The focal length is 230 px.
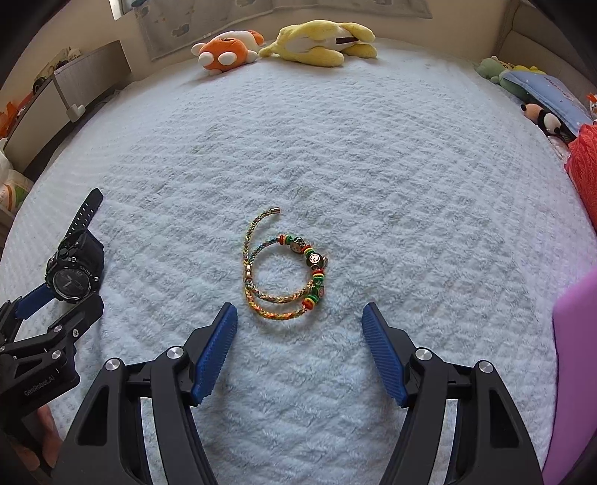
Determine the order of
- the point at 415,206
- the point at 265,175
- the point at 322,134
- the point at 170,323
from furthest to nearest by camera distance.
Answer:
the point at 322,134, the point at 265,175, the point at 415,206, the point at 170,323

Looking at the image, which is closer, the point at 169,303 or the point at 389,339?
the point at 389,339

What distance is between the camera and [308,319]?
4.55 inches

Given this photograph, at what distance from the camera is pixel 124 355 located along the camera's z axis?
10.5 cm

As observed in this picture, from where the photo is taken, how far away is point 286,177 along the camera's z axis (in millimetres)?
168

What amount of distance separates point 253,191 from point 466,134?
270mm

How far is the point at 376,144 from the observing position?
0.18 m

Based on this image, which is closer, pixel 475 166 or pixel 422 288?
pixel 422 288

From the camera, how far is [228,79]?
1.034ft

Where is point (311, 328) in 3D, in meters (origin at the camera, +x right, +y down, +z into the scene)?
(0.006, 0.038, 0.113)

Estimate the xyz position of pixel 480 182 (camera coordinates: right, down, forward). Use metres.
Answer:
(0.173, -0.069, 0.161)

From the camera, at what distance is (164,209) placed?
163 millimetres

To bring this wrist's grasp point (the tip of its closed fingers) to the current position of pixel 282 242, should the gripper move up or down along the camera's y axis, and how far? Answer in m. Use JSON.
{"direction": "up", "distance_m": 0.044}

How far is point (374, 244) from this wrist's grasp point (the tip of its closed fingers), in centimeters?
6.2

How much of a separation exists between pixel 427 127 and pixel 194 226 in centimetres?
26.1

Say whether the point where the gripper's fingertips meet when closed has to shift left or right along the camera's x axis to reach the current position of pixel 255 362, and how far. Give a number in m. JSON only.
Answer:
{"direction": "left", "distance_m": 0.024}

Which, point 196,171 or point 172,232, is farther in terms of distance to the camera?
point 196,171

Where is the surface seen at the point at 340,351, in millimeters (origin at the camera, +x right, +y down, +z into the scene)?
(20, 48, 106)

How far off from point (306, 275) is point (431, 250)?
3.23 inches

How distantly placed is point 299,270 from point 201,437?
0.367ft

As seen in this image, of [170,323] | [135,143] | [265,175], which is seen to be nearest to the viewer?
[170,323]

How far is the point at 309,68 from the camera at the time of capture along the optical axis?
0.31 m

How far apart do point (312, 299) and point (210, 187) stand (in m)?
0.12

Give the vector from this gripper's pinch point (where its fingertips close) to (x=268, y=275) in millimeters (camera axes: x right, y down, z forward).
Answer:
(-19, -25, 0)

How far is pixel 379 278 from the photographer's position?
124mm

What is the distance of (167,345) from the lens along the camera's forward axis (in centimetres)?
11.0

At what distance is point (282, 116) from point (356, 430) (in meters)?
0.28
